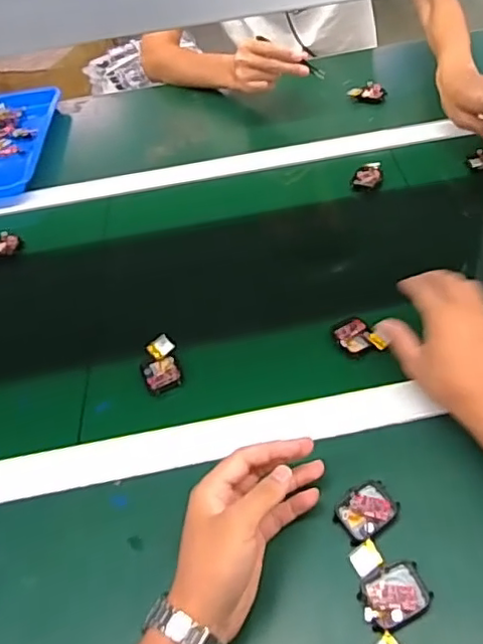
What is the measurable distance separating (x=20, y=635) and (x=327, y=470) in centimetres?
25.3

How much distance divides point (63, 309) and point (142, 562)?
0.35m

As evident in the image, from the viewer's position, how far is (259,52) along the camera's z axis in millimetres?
828

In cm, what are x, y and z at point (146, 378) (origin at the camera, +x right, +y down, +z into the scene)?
(-9.2, 5.4, 60.9)

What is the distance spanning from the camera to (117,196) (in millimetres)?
822

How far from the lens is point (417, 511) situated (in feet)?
1.56

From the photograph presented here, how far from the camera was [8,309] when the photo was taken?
28.89 inches

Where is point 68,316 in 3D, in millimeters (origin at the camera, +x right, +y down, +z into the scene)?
(-208, -10, 754)

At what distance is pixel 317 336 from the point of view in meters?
0.61

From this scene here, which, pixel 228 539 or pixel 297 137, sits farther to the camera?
pixel 297 137

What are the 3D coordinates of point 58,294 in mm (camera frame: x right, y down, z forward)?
(-220, -37, 753)

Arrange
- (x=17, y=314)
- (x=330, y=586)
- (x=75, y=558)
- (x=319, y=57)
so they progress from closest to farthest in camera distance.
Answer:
(x=330, y=586)
(x=75, y=558)
(x=17, y=314)
(x=319, y=57)

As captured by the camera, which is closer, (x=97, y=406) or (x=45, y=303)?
(x=97, y=406)

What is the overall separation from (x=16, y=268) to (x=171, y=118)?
0.37 meters

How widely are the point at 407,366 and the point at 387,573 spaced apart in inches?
6.42

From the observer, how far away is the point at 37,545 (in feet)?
1.67

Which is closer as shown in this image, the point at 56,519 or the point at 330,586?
the point at 330,586

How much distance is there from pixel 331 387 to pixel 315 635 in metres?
0.22

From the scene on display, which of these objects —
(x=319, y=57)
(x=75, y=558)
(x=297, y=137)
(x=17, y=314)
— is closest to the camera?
(x=75, y=558)

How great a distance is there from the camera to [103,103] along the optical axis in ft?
3.38

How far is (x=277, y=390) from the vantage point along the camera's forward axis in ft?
1.98

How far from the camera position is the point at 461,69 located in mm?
757

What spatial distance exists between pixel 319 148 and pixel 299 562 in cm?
57.2
